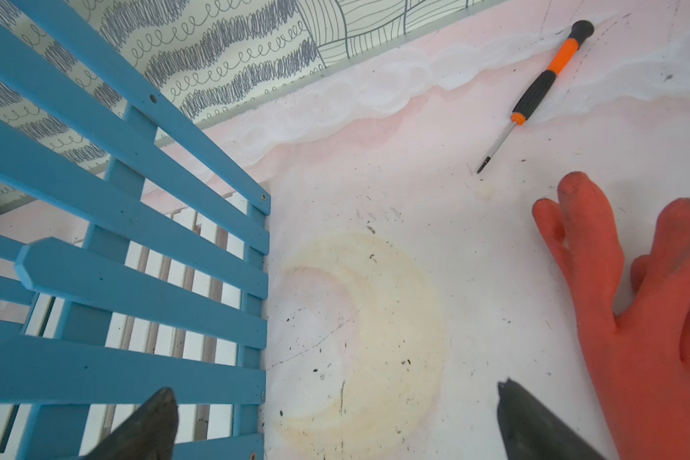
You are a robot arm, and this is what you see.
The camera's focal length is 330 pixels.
The orange-and-black screwdriver: how far in front of the fingers, along the direction the hand points in centimetres? A rough figure will do.
Around 20 centimetres.
The orange glove: how far in front of the fingers, along the direction the hand points in centimetres? A rough figure will do.
Around 5 centimetres.
how much to nudge the hand left or right for the orange glove
Measure in centimetres. A rough figure will do.
15 centimetres right.
How far left or right of the fingertips is the orange-and-black screwdriver in centimetres? A rough figure will do.
15 centimetres right.
wrist camera vertical offset from the tool axis to the orange-and-black screwdriver
Measure in centimetres. A rough figure will do.
5 centimetres up.
